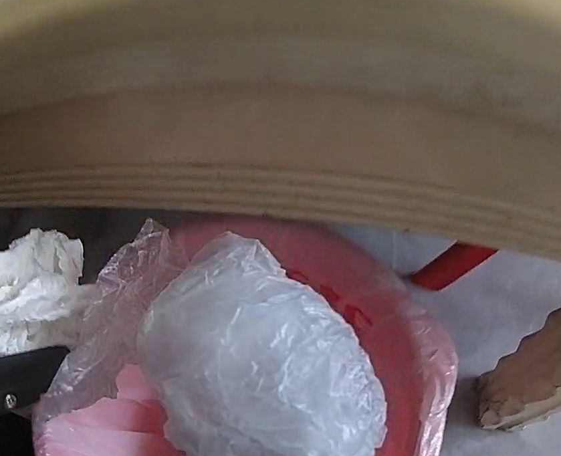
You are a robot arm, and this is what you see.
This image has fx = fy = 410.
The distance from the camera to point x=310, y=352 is eight centimetres.
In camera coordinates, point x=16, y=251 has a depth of thirteen centimetres.
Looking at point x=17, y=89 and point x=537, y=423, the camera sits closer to point x=17, y=89.
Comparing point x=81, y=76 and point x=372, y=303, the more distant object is point x=372, y=303.
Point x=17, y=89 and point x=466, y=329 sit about fifty-four centimetres from each other.
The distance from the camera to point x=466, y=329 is forty-nine centimetres.
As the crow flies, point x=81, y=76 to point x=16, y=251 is seven centimetres.
